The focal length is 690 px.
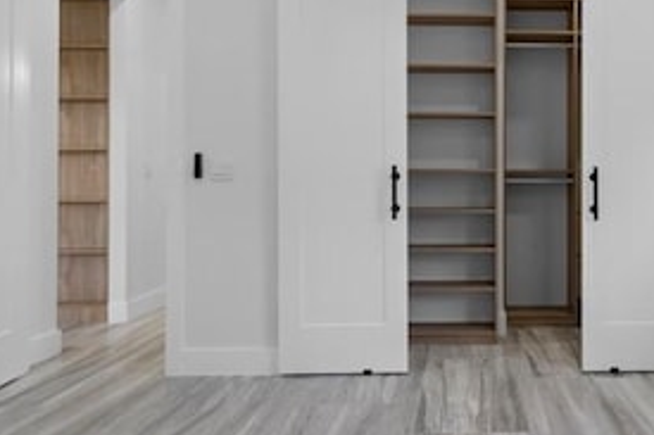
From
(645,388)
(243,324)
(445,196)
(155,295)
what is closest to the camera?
(645,388)

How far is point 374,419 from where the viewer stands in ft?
10.2

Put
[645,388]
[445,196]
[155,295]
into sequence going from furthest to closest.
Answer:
1. [155,295]
2. [445,196]
3. [645,388]

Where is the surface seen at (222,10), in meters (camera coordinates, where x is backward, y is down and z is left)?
(-3.88, -1.12, 0.53)

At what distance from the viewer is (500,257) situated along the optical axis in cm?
436

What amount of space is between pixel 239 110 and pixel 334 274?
1.02m

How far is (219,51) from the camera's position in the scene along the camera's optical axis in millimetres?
3896

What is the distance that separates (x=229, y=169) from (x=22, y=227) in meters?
1.11

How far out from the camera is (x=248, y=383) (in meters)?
3.78

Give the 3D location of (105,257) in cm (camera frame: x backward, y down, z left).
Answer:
(-559, 28, 154)

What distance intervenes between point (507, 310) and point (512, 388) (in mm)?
1543

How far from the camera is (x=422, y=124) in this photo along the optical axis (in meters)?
4.68

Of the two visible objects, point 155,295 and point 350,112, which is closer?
point 350,112

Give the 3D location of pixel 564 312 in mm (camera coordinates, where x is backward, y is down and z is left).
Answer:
(-4699, 677, -1685)

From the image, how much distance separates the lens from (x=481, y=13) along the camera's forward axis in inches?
177

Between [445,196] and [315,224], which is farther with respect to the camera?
[445,196]

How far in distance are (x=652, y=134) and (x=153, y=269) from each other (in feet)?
13.2

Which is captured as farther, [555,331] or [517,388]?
[555,331]

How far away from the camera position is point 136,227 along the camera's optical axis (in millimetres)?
5646

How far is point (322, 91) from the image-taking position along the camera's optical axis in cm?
376

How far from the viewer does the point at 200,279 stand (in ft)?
13.0

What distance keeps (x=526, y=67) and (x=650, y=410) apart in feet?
9.04

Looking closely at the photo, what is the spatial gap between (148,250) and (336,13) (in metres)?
2.87
